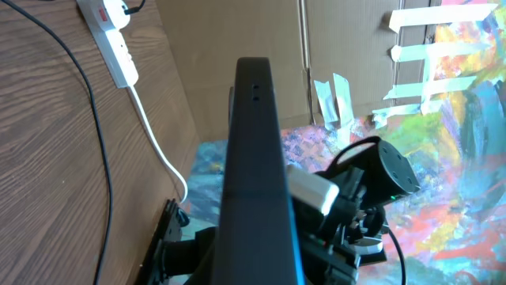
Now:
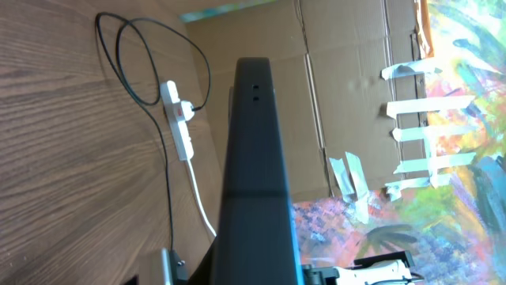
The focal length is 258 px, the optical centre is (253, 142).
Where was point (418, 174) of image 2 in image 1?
[409, 100]
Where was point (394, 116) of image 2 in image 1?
[396, 30]
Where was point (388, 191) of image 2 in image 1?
[374, 119]
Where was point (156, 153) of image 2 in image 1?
[68, 81]
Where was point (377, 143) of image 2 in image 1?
[371, 63]
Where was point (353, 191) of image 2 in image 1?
[336, 119]
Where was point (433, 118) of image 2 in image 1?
[442, 33]
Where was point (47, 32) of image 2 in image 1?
out of view
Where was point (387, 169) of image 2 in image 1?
[377, 94]
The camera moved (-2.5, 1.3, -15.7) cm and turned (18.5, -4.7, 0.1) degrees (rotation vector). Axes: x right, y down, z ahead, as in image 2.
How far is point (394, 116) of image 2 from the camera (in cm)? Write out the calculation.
In image 1: (396, 30)
Lens distortion: small
Without the rotation = (396, 30) rotated by (-18.5, 4.7, -0.1) degrees = (412, 116)
Disparity in x = 412 - 394 = 18 px
Pixels from centre = 412 - 253 = 159 px
Depth = (focal length · move right - pixels from centre · move ahead) / disparity = (258 · (-2.5) - 159 · (-15.7)) / 18 = (-645 - (-2496.3)) / 18 = 1851.3 / 18 = 102.8 cm
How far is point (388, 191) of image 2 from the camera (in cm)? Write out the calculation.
In image 1: (374, 119)
Lens distortion: small
Without the rotation = (374, 119) rotated by (-18.5, 4.7, -0.1) degrees = (404, 204)
Disparity in x = 404 - 388 = 16 px
Pixels from centre = 404 - 253 = 151 px
Depth = (focal length · move right - pixels from centre · move ahead) / disparity = (258 · (-2.5) - 151 · (-15.7)) / 16 = (-645 - (-2370.7)) / 16 = 1725.7 / 16 = 107.9 cm
